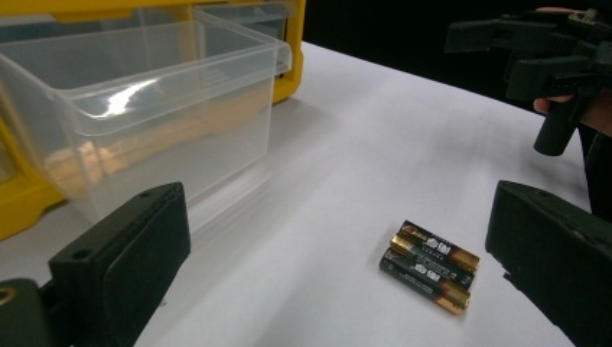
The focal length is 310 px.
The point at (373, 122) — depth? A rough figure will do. The picture puts the point at (373, 122) at a depth of 345 mm.
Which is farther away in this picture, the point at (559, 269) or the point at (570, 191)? In this photo, of the point at (559, 269) and the point at (570, 191), the more distant one is the point at (570, 191).
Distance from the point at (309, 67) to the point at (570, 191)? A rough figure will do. The vector from the point at (570, 191) to the point at (309, 67) has a length of 336 mm.
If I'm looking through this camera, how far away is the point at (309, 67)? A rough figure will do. The distance from the camera to the point at (309, 67) comes out to 450 mm.
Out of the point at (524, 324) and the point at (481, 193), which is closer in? Between the point at (481, 193) and the point at (524, 324), the nearer to the camera turns out to be the point at (524, 324).
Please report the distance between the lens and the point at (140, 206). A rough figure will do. The point at (140, 206) is at a depth of 73 mm.
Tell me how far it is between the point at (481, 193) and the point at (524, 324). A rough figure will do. The real-world distance between the point at (481, 193) and the point at (524, 324) is approximately 118 mm.
